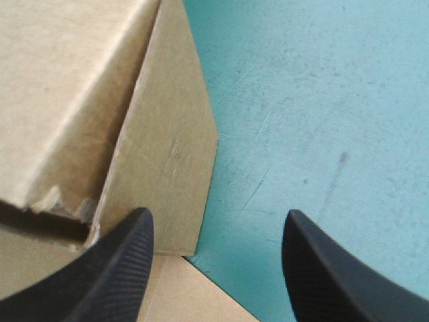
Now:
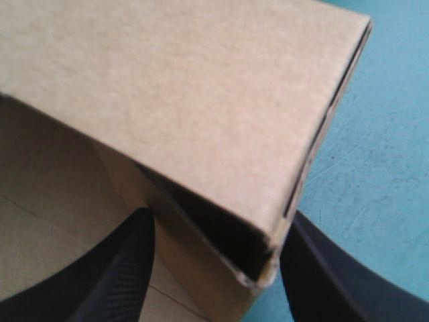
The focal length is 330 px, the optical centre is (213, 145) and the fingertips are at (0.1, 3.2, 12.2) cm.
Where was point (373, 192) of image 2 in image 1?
[276, 96]
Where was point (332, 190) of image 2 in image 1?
[241, 102]
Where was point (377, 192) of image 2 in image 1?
[280, 95]
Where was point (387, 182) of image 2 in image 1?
[288, 83]
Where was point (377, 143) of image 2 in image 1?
[277, 48]
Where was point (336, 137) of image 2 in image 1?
[240, 51]
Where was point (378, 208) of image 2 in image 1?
[282, 109]
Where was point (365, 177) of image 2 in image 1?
[269, 83]
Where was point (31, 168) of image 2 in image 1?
out of view
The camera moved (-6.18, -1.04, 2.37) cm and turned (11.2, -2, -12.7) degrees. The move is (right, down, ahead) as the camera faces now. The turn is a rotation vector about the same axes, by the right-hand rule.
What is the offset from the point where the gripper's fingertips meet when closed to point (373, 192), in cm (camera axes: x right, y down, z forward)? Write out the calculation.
In image 1: (276, 96)
Lens distortion: small
With the camera's turn undone = (276, 96) rotated by (-11.2, 2, 12.7) degrees = (290, 177)
Shift in x = 290 - 373 = -83 px
Pixels from centre = 290 - 213 = 77 px
Depth = (focal length · move right - pixels from centre · move ahead) / shift = (330 · (-6.18) - 77 · 2.37) / (-83) = (-2039.4 - 182.49) / (-83) = -2221.89 / (-83) = 26.8 cm
Right of the camera ≈ 12.7 cm
Down from the camera ≈ 3.8 cm
Offset = (right, down, depth) - fingertips = (12.7, 3.8, 26.8) - (0.1, 3.2, 12.2) = (12.6, 0.6, 14.6) cm
Is that point where the fingertips would close? no
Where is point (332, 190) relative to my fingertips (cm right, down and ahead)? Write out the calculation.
In image 1: (241, 102)
Lens distortion: small
With the camera's turn undone = (241, 102) rotated by (-11.2, 2, 12.7) degrees = (254, 175)
Shift in x = 254 - 332 = -78 px
Pixels from centre = 254 - 213 = 41 px
Depth = (focal length · move right - pixels from centre · move ahead) / shift = (330 · (-6.18) - 41 · 2.37) / (-78) = (-2039.4 - 97.17) / (-78) = -2136.57 / (-78) = 27.4 cm
Right of the camera = (x - centre x) · depth / focal length = (332 - 213) · 27.4 / 330 = 9.9 cm
Down from the camera = (y - centre y) · depth / focal length = (190 - 145) · 27.4 / 330 = 3.7 cm
Offset = (right, down, depth) - fingertips = (9.9, 3.7, 27.4) - (0.1, 3.2, 12.2) = (9.8, 0.5, 15.2) cm
Is that point where the fingertips would close? no
